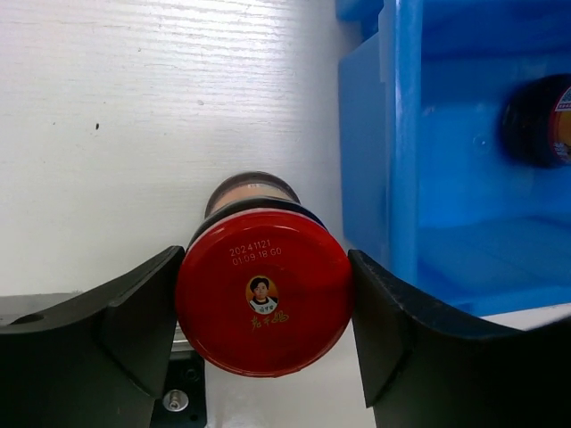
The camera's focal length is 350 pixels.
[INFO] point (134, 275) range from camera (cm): 11.0
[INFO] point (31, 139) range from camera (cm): 22.3
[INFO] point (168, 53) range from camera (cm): 22.3
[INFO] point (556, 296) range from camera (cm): 17.5
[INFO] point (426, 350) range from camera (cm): 6.8
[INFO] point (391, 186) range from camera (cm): 15.1
